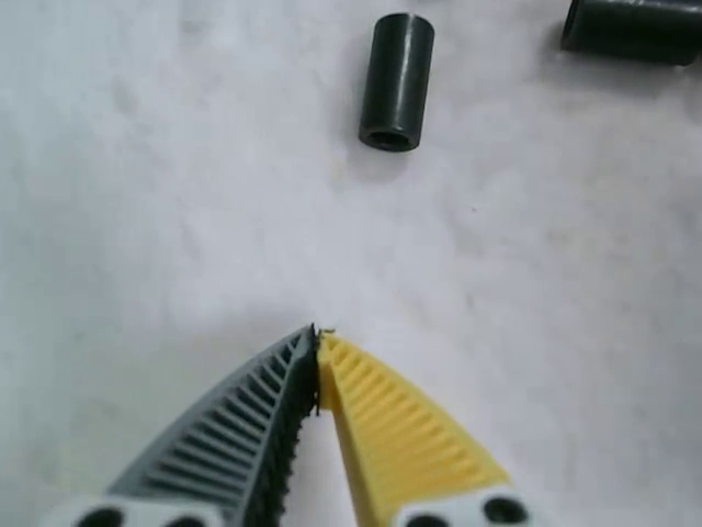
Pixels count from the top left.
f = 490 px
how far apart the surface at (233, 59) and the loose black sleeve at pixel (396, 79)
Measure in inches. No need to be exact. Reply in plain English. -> The surface at (233, 59) and the loose black sleeve at pixel (396, 79) are 2 in apart.
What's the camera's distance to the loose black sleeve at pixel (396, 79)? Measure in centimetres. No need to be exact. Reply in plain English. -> The loose black sleeve at pixel (396, 79) lies at roughly 13 cm from the camera.
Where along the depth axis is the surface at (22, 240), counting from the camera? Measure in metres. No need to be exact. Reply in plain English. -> The z-distance from the camera to the surface at (22, 240) is 0.16 m.
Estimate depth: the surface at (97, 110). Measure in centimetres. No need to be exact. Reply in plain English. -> The surface at (97, 110) lies at roughly 16 cm from the camera.
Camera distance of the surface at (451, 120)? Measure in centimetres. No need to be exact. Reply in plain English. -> The range from the camera to the surface at (451, 120) is 15 cm.
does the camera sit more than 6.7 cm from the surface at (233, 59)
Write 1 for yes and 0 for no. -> 1
